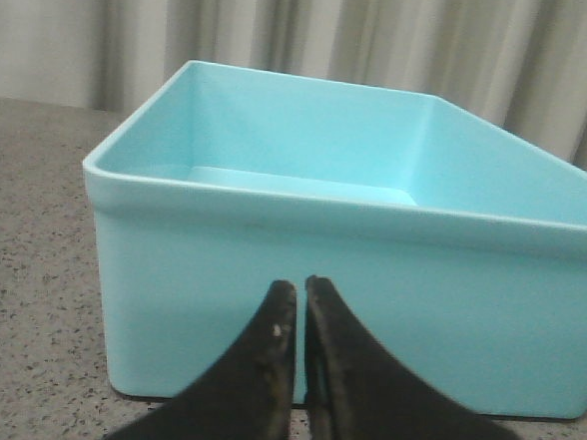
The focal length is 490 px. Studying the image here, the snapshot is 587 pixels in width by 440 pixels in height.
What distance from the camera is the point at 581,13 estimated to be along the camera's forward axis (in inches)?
25.20

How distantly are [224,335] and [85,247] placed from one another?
6.22 inches

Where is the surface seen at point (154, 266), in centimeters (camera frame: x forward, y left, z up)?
(17.5, 4.9, -1.6)

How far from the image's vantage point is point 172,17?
579 mm

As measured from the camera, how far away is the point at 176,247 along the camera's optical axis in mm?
171

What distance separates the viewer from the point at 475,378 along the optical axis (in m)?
0.210

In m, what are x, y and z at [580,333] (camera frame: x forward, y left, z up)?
(0.200, -0.115, -0.046)

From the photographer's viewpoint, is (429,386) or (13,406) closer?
(429,386)

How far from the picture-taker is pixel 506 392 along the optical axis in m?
0.216

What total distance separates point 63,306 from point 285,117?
260 mm

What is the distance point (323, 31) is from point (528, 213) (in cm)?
40.0

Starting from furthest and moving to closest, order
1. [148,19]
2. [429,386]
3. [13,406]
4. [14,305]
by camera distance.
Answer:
[148,19] > [14,305] > [13,406] > [429,386]

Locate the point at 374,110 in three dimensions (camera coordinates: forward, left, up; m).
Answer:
(0.450, -0.075, 0.102)

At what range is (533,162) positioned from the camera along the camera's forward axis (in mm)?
299

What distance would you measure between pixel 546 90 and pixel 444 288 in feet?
2.027

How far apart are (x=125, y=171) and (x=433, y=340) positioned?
0.145 meters

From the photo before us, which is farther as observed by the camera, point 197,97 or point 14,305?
point 197,97

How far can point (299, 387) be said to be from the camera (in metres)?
0.108

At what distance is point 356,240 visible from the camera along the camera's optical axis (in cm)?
17.4

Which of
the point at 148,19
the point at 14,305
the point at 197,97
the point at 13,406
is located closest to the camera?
the point at 13,406

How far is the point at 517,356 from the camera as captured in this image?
0.205 m

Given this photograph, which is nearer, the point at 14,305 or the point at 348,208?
the point at 348,208

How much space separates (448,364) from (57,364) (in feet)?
0.547
